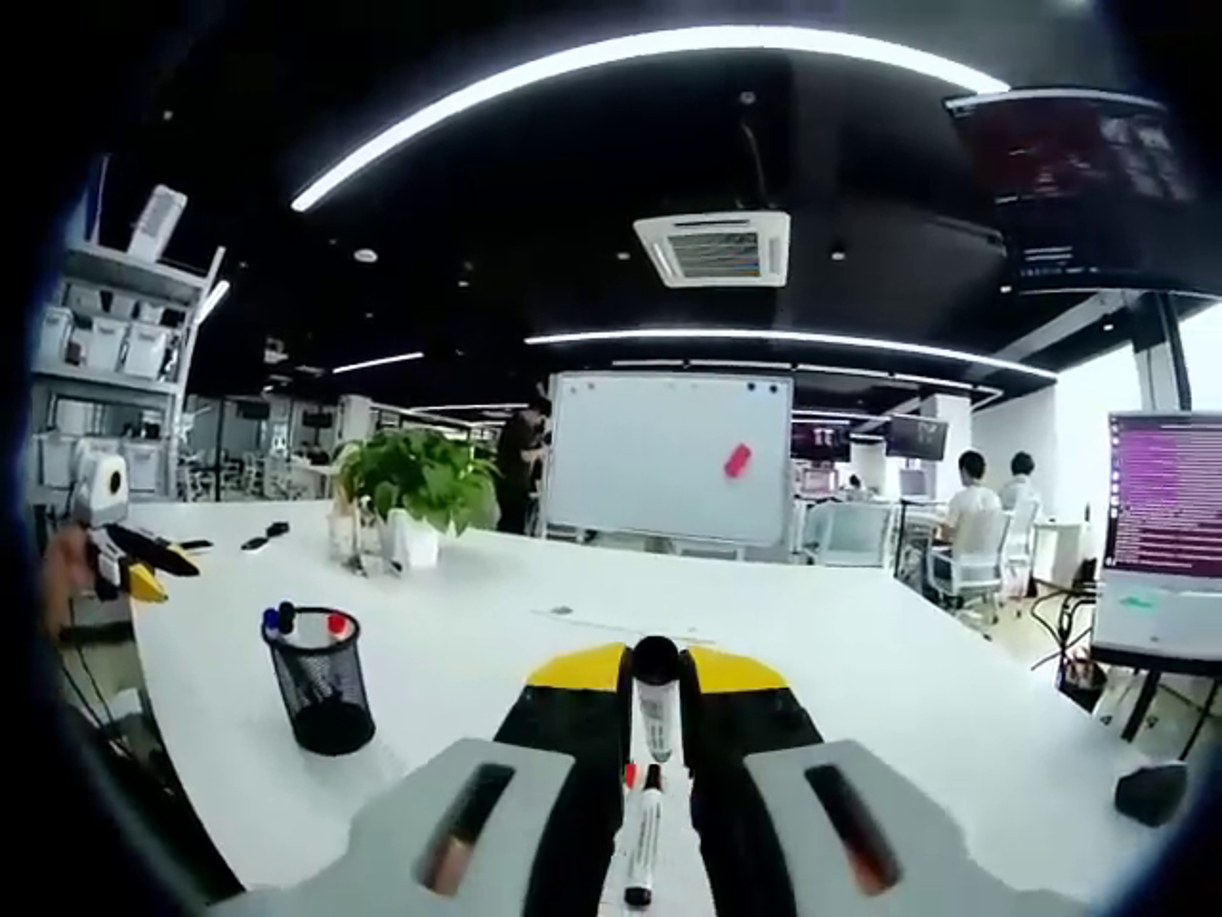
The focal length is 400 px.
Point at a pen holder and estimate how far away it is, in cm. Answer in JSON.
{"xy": [333, 663], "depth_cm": 19.7}
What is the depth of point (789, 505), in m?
1.339
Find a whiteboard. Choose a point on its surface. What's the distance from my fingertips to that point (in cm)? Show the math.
Where the fingertips would meet: at (674, 631), depth ≈ 12.8 cm
Whiteboard: at (642, 440), depth ≈ 148.6 cm
Ahead = object depth - fingertip depth = 148.6 - 12.8 = 135.8 cm
Right of the fingertips ≈ -0.4 cm
Down from the fingertips ≈ -15.4 cm
Straight-line distance = √(ahead² + right² + down²) = √(135.8² + (-0.4)² + (-15.4)²) = 136.7 cm
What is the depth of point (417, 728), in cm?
25.4
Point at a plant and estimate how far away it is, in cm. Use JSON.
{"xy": [422, 472], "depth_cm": 70.4}
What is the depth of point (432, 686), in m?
0.331
